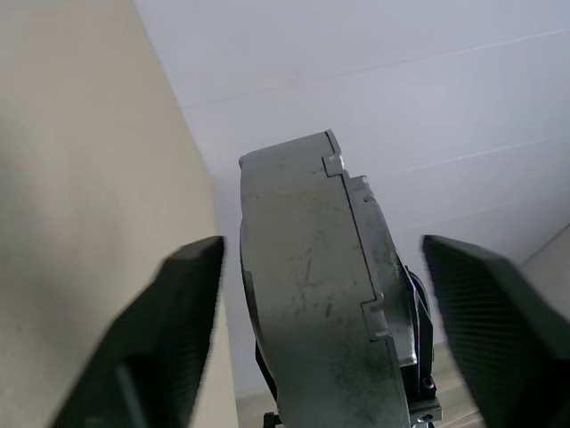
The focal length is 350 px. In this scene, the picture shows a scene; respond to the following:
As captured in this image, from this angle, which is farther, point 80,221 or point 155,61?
point 155,61

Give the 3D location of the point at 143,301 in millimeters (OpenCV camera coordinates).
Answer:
(-28, 17, 68)

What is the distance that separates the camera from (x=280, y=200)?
0.340ft

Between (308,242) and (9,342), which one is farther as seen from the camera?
(9,342)

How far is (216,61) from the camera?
0.55 metres

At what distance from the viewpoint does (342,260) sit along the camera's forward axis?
0.09 meters

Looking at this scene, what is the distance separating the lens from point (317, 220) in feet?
0.32

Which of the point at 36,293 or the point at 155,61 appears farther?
the point at 155,61

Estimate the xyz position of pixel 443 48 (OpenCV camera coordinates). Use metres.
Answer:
(0.269, -0.285, 0.591)

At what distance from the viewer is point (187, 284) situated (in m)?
0.07

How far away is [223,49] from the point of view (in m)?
0.54

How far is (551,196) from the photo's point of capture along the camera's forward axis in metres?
0.93

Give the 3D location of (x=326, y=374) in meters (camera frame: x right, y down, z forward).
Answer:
(0.010, 0.038, 0.084)

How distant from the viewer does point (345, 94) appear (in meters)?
0.63

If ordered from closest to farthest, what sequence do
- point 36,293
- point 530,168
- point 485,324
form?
point 485,324
point 36,293
point 530,168

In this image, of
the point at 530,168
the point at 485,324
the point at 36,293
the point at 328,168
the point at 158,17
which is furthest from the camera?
the point at 530,168

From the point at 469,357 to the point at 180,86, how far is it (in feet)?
1.92

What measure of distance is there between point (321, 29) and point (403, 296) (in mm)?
544

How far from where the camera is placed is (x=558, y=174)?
2.932ft

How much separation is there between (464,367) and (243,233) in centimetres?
6.3

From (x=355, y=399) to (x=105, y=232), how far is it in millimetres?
232

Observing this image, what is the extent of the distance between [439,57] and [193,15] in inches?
16.26

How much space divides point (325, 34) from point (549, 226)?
0.92 m
